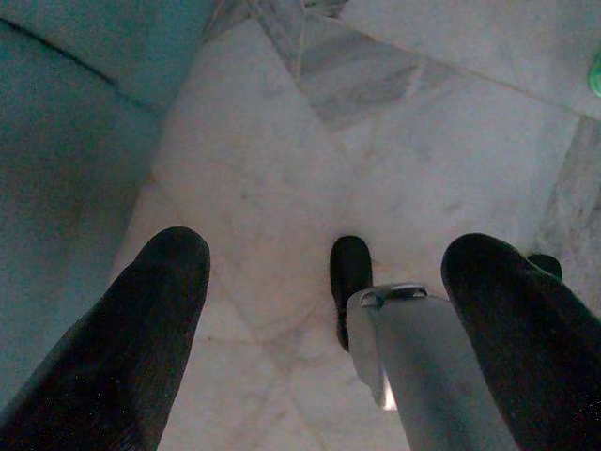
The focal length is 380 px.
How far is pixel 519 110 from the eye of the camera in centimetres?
62.6

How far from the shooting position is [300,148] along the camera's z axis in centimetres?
63.9

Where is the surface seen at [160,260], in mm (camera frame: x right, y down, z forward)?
(-32, 8, 86)

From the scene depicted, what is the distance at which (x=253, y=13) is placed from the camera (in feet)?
2.05

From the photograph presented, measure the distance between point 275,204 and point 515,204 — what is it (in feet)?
1.31

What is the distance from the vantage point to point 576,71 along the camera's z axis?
61.8 cm

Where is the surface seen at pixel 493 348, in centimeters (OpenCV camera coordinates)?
(4.0, 2.6, 8.1)

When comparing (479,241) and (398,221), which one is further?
(398,221)

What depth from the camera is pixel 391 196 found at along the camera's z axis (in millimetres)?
640

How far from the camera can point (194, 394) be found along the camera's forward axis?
2.146 ft

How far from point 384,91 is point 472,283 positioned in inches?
23.44

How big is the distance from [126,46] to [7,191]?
176 mm

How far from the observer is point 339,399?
0.65m

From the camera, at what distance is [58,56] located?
304 mm

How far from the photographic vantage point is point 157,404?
0.07 meters

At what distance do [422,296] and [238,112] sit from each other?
44.5 centimetres

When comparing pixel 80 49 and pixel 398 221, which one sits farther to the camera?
pixel 398 221

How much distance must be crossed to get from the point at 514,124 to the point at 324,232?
0.36 meters

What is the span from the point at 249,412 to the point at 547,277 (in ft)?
2.18

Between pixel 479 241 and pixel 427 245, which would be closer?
pixel 479 241

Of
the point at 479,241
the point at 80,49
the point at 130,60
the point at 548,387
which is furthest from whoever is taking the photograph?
the point at 130,60

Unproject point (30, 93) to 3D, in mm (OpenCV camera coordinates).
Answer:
(-210, -101, 293)

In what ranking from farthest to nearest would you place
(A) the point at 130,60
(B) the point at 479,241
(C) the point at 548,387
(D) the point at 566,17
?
(D) the point at 566,17
(A) the point at 130,60
(B) the point at 479,241
(C) the point at 548,387
